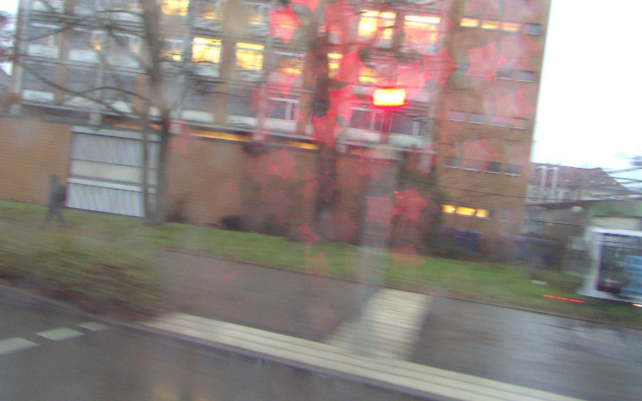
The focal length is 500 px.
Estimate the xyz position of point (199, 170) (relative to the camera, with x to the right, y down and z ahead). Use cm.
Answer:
(-688, -165, 2791)

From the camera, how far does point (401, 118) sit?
6.05 meters

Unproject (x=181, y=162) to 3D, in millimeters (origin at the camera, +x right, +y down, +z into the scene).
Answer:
(-7929, -2065, 27946)

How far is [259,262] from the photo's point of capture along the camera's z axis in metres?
13.2

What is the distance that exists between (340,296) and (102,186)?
73.8 feet

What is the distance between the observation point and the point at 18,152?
28.0m

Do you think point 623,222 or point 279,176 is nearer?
point 623,222

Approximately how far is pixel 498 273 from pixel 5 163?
27.0 m

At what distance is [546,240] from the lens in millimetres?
24058

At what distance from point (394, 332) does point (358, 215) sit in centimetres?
2027

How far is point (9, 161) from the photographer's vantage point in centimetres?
2803

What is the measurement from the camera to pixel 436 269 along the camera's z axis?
16.1m

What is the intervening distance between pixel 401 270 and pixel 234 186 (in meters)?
15.2

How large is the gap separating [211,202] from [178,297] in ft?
67.0

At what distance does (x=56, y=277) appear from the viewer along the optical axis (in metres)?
6.84

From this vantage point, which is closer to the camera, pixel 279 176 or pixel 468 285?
pixel 468 285

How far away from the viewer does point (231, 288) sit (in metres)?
9.28

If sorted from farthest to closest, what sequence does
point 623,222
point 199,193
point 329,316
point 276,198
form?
point 199,193, point 276,198, point 623,222, point 329,316

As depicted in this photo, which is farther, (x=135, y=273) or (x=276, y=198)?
(x=276, y=198)

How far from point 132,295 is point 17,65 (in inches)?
203

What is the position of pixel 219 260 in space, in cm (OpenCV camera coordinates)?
(-266, 149, 1285)

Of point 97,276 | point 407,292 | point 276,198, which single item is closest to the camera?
point 97,276

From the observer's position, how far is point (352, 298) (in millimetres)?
9862
